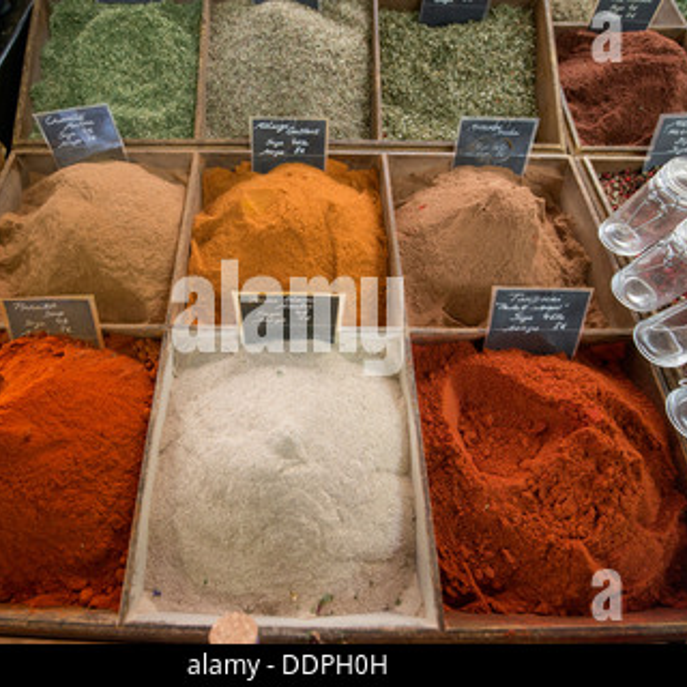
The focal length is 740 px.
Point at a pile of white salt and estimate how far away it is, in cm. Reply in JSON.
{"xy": [282, 490], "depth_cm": 70.5}
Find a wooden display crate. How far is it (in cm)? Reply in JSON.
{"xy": [269, 623], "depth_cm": 65.3}
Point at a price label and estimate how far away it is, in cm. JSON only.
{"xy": [537, 318], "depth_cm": 82.5}
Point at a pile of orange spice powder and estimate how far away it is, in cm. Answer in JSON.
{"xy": [26, 473], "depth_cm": 70.0}
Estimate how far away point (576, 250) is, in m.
0.964
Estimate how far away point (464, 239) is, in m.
0.906
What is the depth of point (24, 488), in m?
0.699
